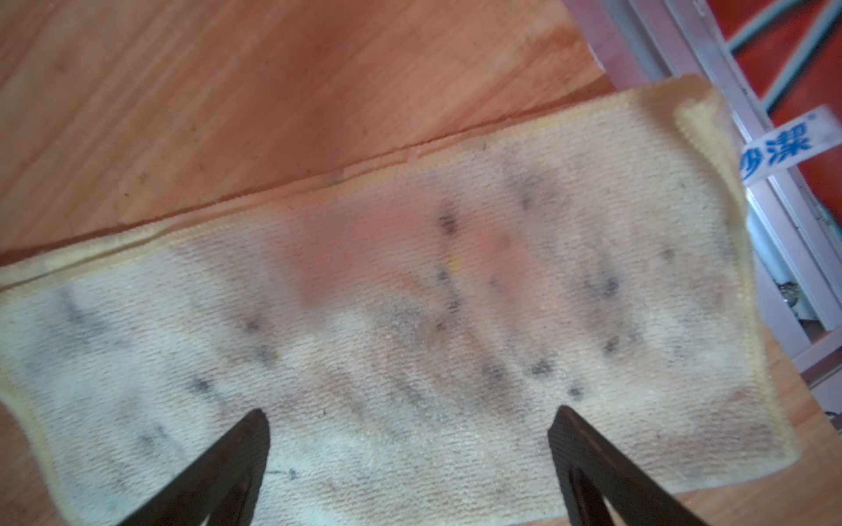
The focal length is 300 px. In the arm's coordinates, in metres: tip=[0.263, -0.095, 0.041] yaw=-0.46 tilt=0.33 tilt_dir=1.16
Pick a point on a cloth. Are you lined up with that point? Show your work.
Cloth: pixel (501, 278)
Going straight down, the gripper lands at: (416, 377)
Offset right in the image ≈ 0.034 m
Offset up in the image ≈ 0.040 m
Image right, in the arm's axes = (cos(yaw), sin(yaw)) = (cos(-0.46), sin(-0.46)) = (0.896, -0.444)
Image up, in the arm's axes = (-sin(yaw), cos(yaw)) = (0.444, 0.896)
Move = offset right * image right + offset up * image up = 0.034 * (0.896, -0.444) + 0.040 * (0.444, 0.896) = (0.048, 0.021) m
New position = tip + move = (0.263, -0.095) + (0.048, 0.021) = (0.311, -0.074) m
Length of the move = sqrt(0.048^2 + 0.021^2) = 0.052 m
Lined up (within 0.02 m)? 0.052 >= 0.02, so no
